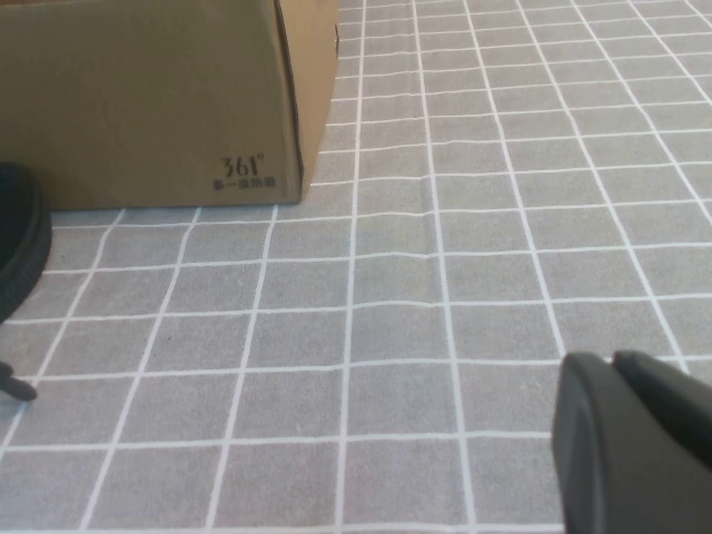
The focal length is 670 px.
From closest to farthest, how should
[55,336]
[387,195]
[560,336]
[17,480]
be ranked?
[17,480] < [560,336] < [55,336] < [387,195]

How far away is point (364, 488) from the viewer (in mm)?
256

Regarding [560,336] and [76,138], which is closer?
[560,336]

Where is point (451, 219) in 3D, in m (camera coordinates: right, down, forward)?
(0.060, -0.032, 0.384)

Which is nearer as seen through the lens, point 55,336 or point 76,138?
point 55,336

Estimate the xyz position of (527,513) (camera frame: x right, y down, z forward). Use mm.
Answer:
(66, 86, 244)

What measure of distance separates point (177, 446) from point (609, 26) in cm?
51.2

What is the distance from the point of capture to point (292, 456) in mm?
269

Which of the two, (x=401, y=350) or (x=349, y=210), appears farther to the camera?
(x=349, y=210)

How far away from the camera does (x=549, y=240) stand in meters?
0.36

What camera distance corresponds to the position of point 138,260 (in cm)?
37.6

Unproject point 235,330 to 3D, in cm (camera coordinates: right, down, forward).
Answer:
(-5.4, 2.8, 32.7)

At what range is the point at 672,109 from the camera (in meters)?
0.46

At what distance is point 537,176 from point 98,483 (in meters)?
0.30

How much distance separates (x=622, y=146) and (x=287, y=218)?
0.718ft

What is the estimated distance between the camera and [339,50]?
0.58m

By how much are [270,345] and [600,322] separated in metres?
0.15

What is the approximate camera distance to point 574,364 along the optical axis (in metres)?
0.11

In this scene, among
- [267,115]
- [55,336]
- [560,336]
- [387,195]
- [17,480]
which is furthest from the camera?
[387,195]

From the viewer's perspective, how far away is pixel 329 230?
1.261 ft

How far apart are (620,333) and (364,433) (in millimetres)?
128

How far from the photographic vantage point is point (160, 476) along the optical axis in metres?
0.27

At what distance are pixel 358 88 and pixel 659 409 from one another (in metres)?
0.46
